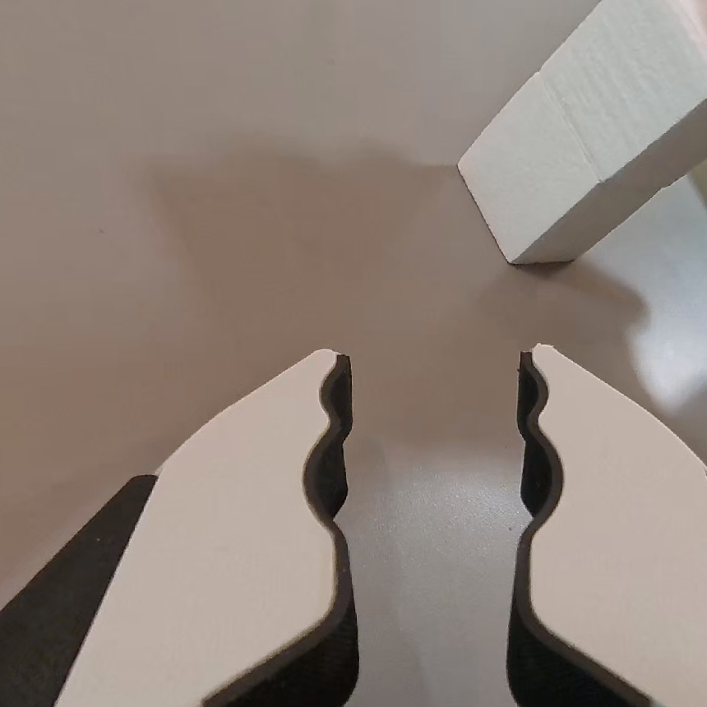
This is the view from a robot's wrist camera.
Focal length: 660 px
Tell me the distance from the viewpoint to the spot at x=549, y=626. Measure in millimetres. Leave out the unit. 67
How much distance separates the camera from the spot at x=142, y=52? Measure in millimetres. Leave out the unit. 217
For this image, determine the depth of the spot at x=197, y=702. Measure in millimetres. Leave out the unit. 64
